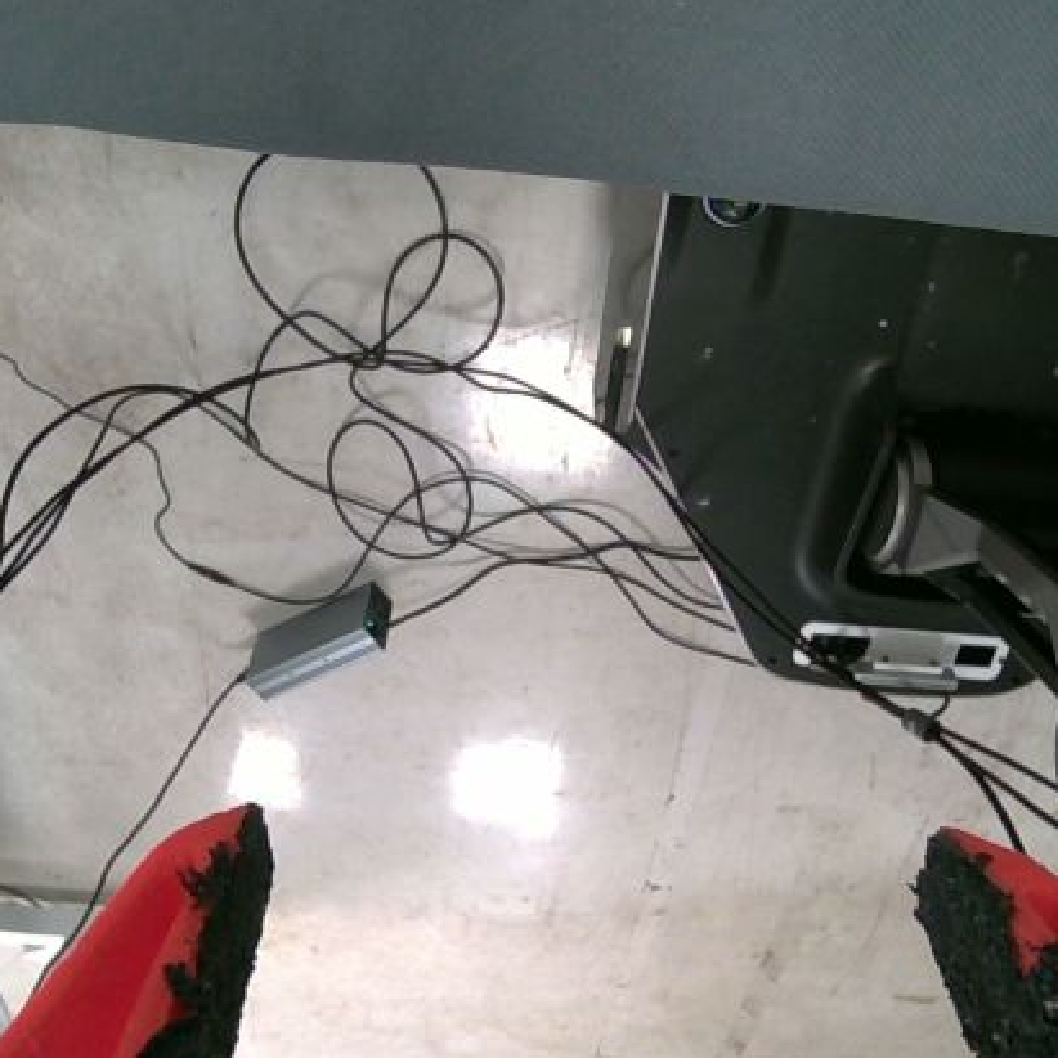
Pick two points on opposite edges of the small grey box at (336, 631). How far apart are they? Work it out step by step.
True size ≈ 21.0 cm
Endpoints: (250, 669), (390, 609)
Apparent size = √((390 − 250)² + (669 − 609)²) = 152 px
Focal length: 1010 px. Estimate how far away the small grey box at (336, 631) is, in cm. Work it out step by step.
Distance = focal length × true size / apparent size = 1010 × 21.0 / 152 = 139.5 cm
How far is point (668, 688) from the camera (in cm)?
151.2
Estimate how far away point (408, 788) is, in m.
1.681
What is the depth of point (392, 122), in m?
0.181
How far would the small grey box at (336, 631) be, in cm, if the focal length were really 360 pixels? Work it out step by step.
Distance = focal length × true size / apparent size = 360 × 21.0 / 152 = 49.7 cm
